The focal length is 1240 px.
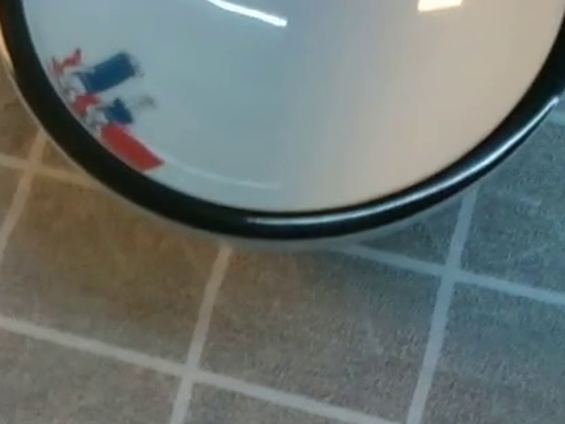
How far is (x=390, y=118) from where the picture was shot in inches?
9.80

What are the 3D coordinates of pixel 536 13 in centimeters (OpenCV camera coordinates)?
(4.7, -3.7, 24.2)

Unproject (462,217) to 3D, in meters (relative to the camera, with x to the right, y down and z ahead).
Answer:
(0.039, 0.001, 0.280)

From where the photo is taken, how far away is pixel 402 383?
0.885 ft

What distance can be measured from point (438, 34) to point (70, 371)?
10.5 cm

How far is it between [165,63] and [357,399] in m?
0.082

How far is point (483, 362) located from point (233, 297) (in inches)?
2.16

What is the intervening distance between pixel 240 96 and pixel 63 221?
5.1 cm

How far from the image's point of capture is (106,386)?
268 mm

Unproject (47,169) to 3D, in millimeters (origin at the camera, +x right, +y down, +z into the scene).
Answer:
(-53, -10, 280)

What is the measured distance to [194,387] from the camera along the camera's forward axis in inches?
10.57

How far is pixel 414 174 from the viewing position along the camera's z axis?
0.756 ft

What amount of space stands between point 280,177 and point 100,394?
6.6 cm

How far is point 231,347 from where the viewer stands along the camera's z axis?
271 mm

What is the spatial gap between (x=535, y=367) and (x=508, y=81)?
6.7 centimetres

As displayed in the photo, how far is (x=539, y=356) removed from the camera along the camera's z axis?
272mm

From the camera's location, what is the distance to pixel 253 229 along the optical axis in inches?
8.83

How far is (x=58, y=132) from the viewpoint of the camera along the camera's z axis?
0.741 ft
